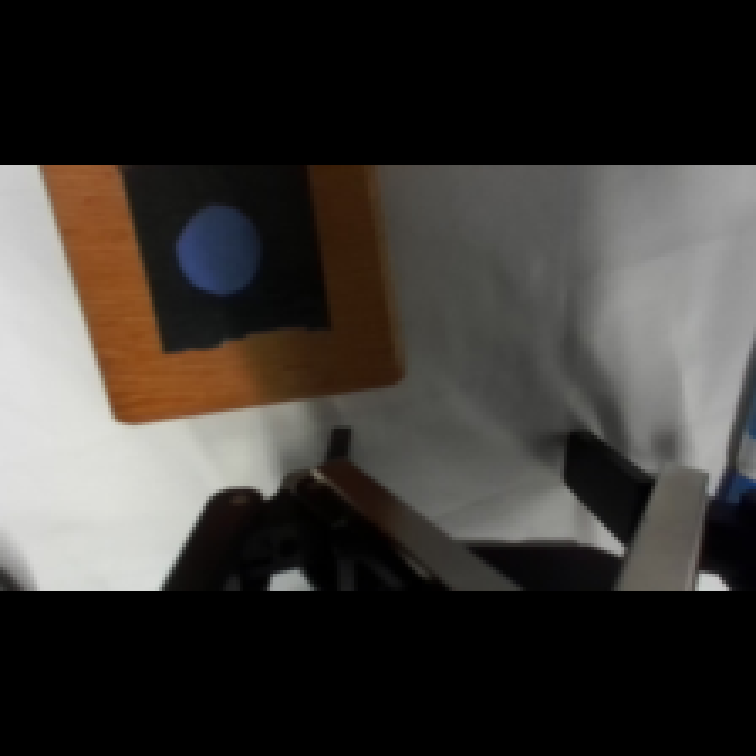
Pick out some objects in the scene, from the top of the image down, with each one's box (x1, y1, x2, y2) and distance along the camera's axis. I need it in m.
1. brown wooden board: [44, 165, 402, 422]; 0.111 m
2. blue object: [176, 206, 263, 297]; 0.108 m

